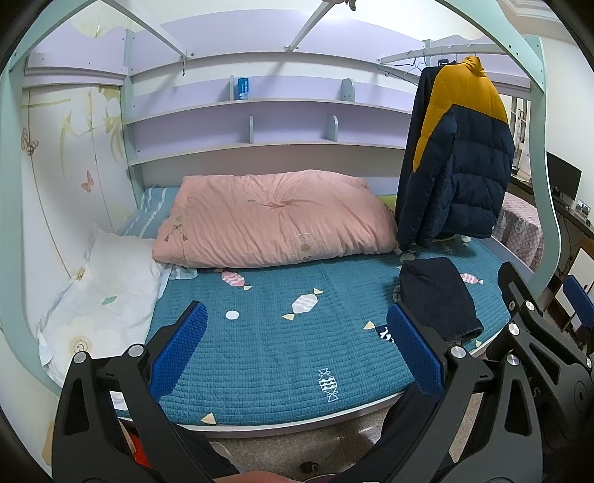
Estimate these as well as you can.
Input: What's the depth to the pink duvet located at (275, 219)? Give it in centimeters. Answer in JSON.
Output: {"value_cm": 81.6}
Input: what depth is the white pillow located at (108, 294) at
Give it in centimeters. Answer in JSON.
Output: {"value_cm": 54.4}
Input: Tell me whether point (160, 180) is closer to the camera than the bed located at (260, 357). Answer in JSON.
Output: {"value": false}
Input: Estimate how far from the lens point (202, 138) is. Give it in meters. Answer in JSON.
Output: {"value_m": 1.085}
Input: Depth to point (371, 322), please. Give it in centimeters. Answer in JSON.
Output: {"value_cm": 65.5}
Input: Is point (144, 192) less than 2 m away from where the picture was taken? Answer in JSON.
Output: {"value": true}
